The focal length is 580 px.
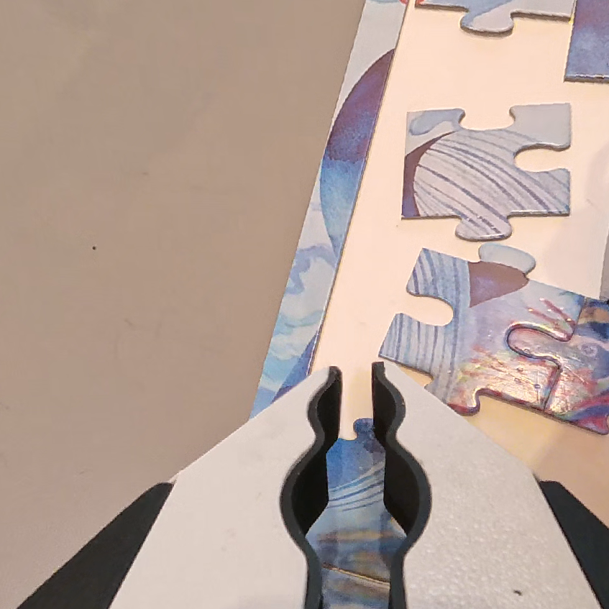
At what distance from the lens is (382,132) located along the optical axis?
0.189 metres

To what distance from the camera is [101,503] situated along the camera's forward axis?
6.48 inches

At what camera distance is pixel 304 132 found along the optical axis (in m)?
0.195

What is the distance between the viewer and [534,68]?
0.603ft

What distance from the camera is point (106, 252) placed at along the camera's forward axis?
0.646 ft
